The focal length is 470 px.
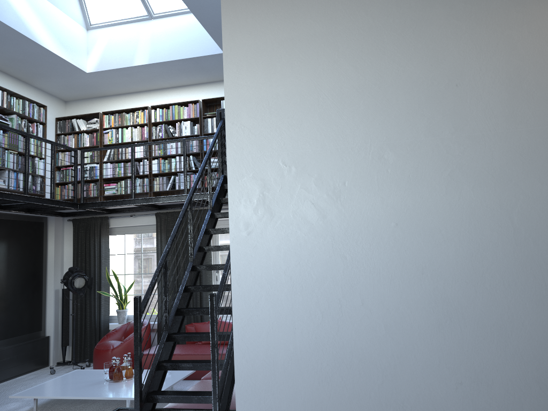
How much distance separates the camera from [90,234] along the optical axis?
8.03m

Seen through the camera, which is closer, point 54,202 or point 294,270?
point 294,270

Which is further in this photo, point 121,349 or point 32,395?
point 121,349

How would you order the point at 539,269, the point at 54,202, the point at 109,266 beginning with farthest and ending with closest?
the point at 109,266, the point at 54,202, the point at 539,269

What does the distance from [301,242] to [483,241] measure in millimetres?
963

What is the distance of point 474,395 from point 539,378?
32 cm

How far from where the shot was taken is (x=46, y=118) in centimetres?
759

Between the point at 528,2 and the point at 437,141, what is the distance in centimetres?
90

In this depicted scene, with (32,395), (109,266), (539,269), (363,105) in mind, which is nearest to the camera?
(539,269)

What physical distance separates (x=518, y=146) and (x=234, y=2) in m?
1.86

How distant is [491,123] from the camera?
2538 mm

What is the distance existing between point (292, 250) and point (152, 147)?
18.4 feet

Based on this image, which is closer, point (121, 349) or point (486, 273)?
point (486, 273)

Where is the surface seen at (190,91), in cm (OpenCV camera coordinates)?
(-142, -161, 806)

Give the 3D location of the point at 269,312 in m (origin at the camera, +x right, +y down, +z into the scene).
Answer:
(-0.03, 0.71, 2.67)

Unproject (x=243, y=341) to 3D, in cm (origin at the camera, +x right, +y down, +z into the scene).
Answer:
(-17, 88, 268)

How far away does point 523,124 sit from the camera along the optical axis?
250 centimetres

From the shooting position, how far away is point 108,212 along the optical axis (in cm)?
795

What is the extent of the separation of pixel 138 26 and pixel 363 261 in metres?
6.03

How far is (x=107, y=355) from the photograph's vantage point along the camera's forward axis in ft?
22.1

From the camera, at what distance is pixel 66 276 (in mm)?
7261

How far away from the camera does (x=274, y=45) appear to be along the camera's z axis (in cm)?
287

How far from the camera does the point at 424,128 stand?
261cm
